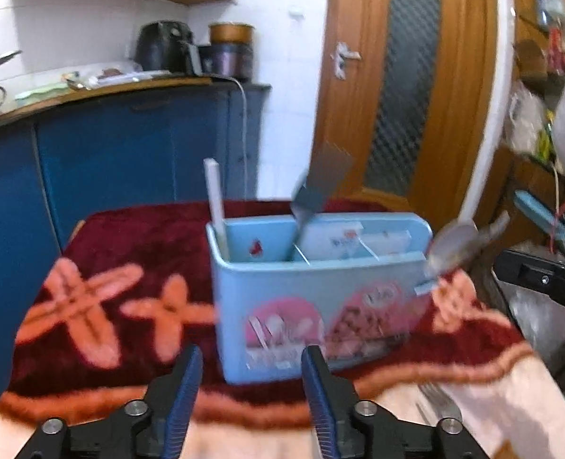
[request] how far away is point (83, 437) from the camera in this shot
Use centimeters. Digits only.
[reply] 5.1
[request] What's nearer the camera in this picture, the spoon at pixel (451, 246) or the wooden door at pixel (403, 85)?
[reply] spoon
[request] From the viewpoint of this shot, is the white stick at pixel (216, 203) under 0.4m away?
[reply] yes
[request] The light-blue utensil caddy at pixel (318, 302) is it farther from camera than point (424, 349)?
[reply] no
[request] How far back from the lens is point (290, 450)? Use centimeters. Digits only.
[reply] 15.5
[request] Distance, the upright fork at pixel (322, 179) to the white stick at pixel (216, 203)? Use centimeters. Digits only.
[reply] 7.5
